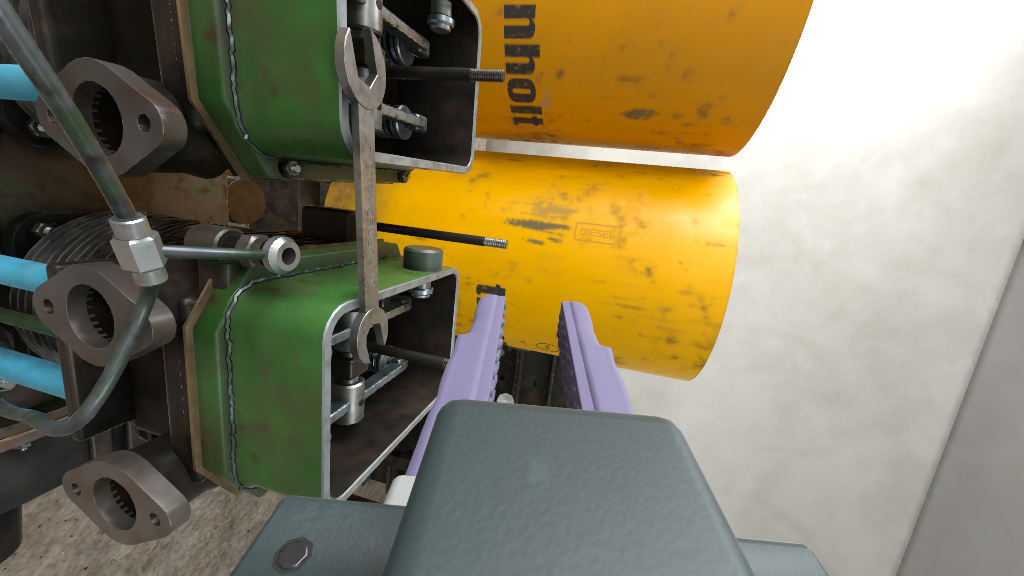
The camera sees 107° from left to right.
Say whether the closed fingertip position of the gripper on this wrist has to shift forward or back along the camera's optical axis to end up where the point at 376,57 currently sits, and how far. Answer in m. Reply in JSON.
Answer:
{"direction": "forward", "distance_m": 0.027}

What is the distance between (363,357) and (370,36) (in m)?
0.171

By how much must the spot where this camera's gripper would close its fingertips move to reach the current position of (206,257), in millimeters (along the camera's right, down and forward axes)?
(-144, -26, 1)

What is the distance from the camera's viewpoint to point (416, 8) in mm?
310

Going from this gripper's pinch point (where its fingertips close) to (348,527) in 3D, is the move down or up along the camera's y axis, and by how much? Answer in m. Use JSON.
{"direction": "down", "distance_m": 0.022}

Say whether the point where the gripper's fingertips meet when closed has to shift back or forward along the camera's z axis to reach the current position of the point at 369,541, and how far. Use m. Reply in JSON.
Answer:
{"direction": "back", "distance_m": 0.115}

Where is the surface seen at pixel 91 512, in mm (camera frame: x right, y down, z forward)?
(-243, 130, 220)

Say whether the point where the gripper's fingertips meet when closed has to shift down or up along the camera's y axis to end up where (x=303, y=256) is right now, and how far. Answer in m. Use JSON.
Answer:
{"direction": "up", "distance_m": 0.033}

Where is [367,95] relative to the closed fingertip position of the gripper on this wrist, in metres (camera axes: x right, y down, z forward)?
(-0.082, -0.110, 0.024)

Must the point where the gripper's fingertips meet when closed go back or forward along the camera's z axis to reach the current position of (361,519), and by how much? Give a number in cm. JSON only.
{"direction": "back", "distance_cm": 11.2}

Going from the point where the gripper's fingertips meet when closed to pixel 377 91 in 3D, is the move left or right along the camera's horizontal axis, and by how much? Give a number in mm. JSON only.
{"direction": "left", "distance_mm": 80}

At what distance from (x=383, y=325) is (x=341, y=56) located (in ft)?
0.483

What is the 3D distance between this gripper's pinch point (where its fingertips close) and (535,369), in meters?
1.324

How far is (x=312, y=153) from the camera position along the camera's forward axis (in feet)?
0.676

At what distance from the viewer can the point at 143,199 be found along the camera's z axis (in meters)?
0.392

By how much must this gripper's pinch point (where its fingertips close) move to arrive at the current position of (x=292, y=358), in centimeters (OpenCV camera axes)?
(-12.7, 2.6, 3.7)

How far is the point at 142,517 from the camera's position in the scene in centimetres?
20.9

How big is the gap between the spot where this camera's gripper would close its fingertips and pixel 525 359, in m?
1.318

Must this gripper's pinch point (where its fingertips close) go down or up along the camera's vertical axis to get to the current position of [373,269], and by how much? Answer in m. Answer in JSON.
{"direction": "up", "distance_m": 0.023}
